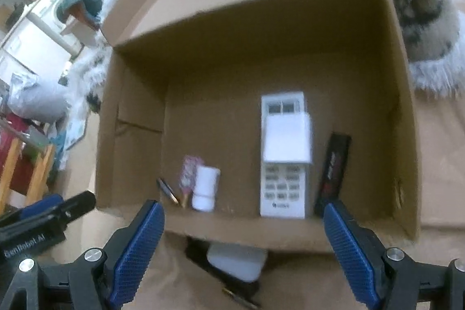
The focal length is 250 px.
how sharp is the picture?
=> a bit soft and blurry
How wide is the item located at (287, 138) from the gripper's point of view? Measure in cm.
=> approx. 4 cm
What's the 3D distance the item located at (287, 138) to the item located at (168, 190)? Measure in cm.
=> approx. 17 cm
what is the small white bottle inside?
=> the small white bottle is in the cardboard box.
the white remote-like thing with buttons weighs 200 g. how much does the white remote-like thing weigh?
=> 200 g
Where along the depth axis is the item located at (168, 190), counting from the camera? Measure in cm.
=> approx. 30 cm
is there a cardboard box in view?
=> yes, there's an open cardboard box.
